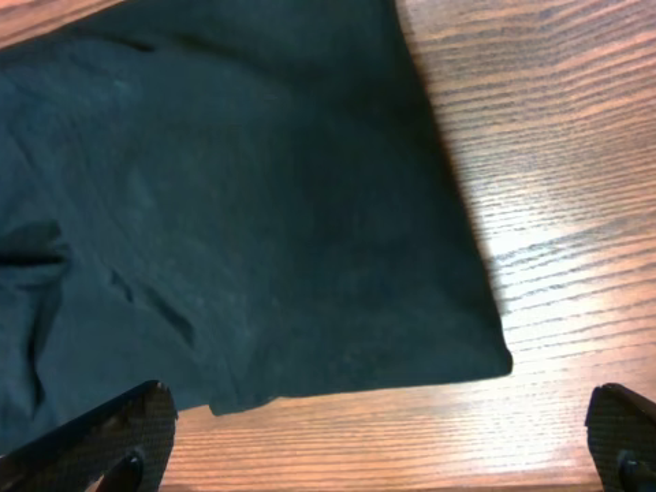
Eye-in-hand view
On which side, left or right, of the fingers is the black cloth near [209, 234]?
I'd say left.
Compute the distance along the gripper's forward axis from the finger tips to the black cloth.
Estimated 13.1cm.
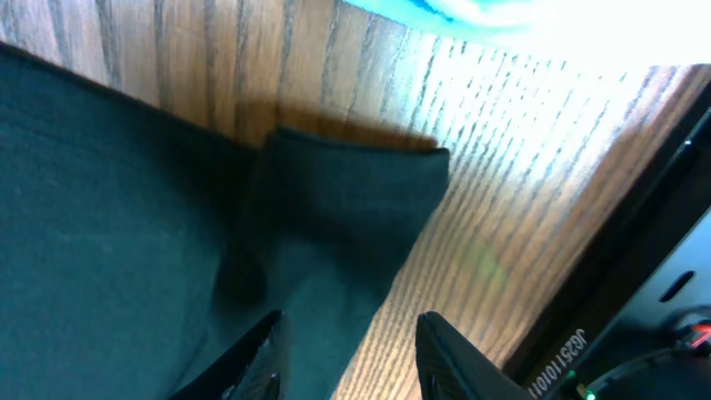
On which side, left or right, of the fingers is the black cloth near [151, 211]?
I'd say left.
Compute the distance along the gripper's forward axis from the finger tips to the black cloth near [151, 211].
Estimated 2.7cm.
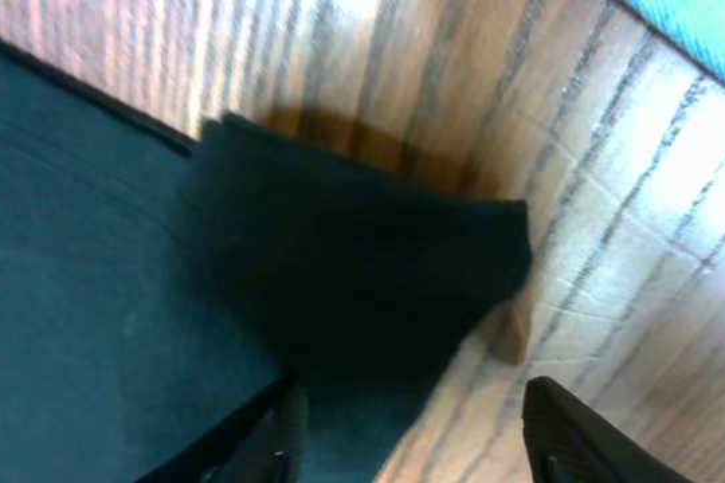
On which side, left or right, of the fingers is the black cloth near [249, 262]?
I'd say left.
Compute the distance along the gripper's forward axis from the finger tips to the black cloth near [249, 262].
Estimated 1.2cm.
